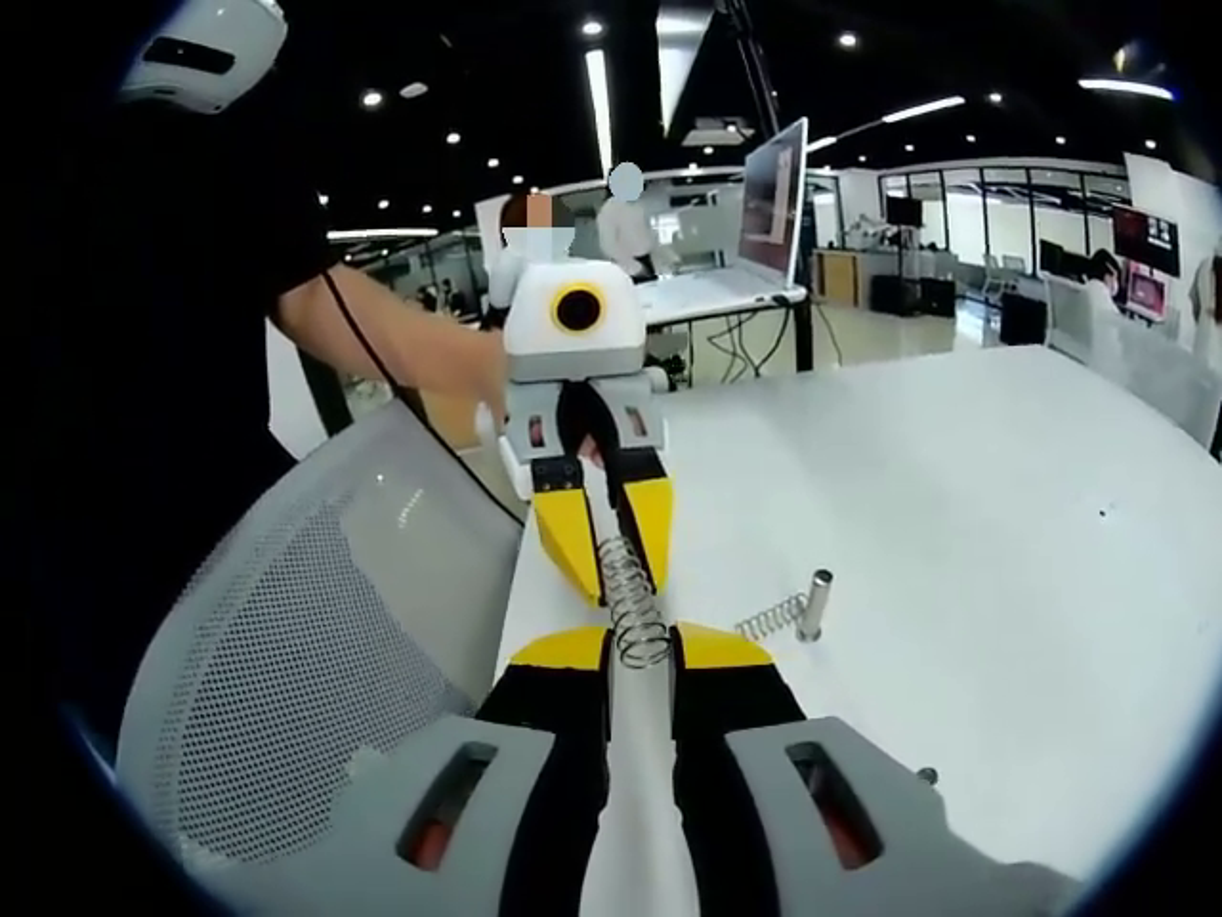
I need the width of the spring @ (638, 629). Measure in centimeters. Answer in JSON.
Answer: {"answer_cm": 1.6}
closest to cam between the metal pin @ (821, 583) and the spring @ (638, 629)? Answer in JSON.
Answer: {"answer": "spring"}
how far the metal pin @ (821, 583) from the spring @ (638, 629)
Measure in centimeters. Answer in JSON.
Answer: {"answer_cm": 12.5}
